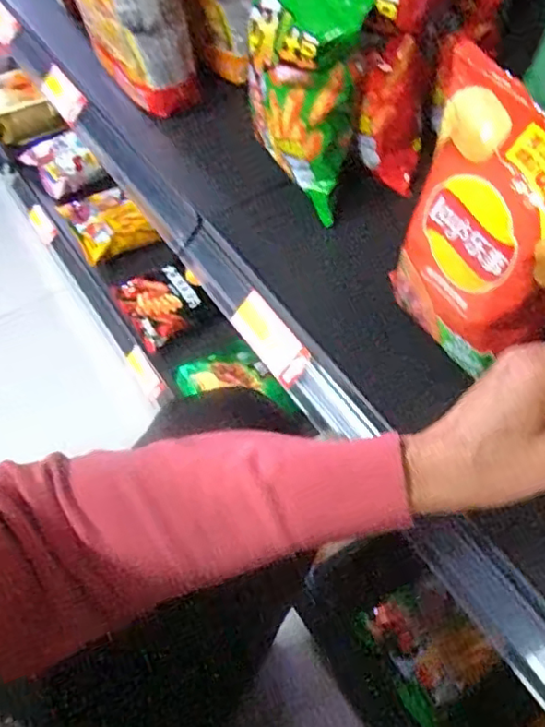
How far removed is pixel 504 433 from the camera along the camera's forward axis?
0.290m

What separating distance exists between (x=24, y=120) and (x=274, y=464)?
3.393ft

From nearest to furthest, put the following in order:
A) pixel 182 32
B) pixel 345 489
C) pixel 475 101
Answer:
pixel 345 489, pixel 475 101, pixel 182 32

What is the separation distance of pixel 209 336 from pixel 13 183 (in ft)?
1.814

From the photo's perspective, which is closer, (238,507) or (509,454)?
(509,454)

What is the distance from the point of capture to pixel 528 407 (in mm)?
290

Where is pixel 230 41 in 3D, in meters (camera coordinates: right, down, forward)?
(-0.040, -0.348, 0.671)

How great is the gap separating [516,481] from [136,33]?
22.29 inches

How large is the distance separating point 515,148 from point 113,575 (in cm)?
34.1

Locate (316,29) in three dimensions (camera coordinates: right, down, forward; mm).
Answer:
(37, -253, 461)

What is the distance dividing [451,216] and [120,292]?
622 mm

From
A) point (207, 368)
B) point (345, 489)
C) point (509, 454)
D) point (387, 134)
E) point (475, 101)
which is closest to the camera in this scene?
point (509, 454)

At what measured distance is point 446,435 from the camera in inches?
12.38

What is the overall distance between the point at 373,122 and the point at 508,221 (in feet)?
0.770

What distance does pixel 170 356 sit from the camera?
34.94 inches

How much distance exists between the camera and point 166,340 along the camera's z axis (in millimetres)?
893

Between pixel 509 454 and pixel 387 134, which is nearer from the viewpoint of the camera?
pixel 509 454

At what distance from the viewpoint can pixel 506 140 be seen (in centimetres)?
35.7

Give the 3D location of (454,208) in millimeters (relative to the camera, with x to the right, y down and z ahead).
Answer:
(126, -105, 396)

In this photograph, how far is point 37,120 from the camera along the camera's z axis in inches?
44.67

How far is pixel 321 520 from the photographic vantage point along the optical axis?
32.4cm

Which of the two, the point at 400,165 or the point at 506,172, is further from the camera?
the point at 400,165

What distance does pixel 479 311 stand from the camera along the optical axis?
40.6cm
